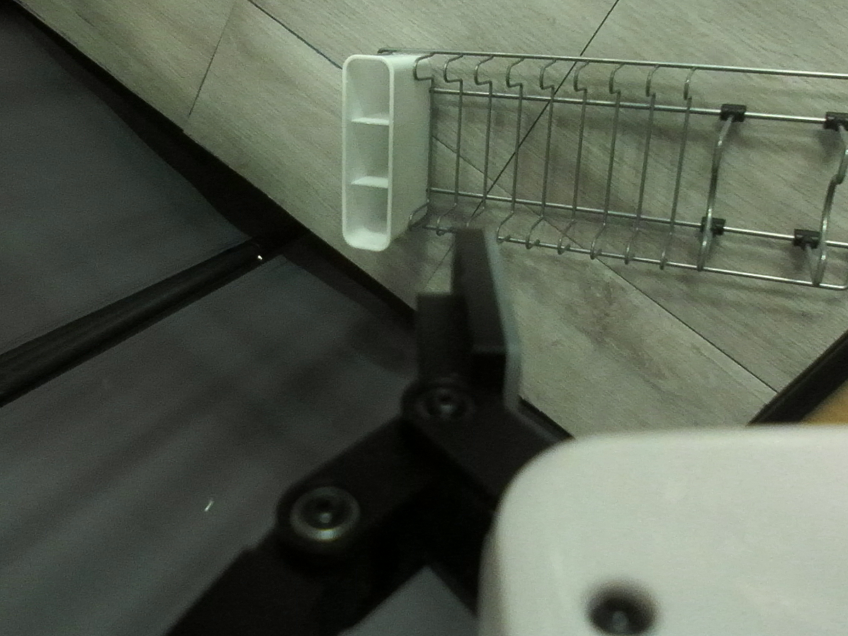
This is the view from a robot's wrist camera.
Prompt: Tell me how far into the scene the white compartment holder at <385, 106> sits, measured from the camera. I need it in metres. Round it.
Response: Approximately 0.62 metres.

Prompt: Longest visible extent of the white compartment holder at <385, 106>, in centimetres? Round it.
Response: I'd say 16 centimetres.

